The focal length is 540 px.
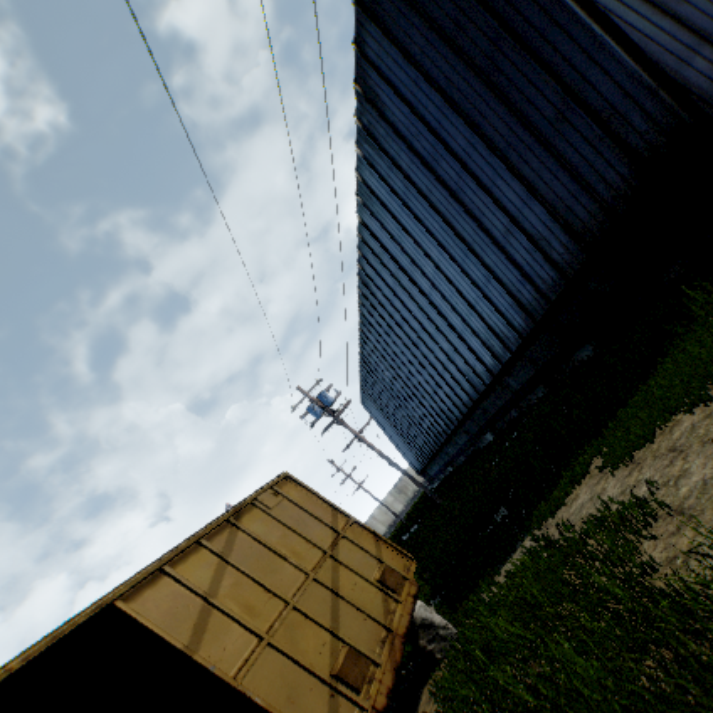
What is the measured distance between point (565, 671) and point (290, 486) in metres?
7.55

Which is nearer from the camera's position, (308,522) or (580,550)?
(580,550)

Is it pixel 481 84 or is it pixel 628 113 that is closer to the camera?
pixel 628 113

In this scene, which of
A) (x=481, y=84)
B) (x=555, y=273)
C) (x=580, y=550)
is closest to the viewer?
(x=580, y=550)

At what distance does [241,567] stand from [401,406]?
113ft

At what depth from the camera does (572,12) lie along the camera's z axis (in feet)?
32.3

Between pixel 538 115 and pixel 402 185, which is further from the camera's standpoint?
pixel 402 185

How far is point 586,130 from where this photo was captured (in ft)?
36.6

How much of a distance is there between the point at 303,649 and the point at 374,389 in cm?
3979

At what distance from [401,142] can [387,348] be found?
58.8ft

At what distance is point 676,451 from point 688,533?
68.7 inches

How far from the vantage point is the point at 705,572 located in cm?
378

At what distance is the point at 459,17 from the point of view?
12581 mm

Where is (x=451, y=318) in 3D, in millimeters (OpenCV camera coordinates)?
(4143, -1541, 22972)

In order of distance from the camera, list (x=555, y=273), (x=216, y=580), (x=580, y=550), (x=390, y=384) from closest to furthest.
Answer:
(x=580, y=550)
(x=216, y=580)
(x=555, y=273)
(x=390, y=384)

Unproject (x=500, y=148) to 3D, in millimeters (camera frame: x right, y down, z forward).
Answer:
(3721, -5239, 13890)

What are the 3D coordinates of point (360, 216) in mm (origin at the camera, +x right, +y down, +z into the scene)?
(310, -6210, 25004)

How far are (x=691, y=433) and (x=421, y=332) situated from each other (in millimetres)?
21565

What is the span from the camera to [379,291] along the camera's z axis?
28823mm

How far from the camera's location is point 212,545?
7.61m

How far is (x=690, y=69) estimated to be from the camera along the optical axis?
387 inches

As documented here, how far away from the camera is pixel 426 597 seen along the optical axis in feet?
41.1

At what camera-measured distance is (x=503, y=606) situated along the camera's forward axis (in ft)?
23.3
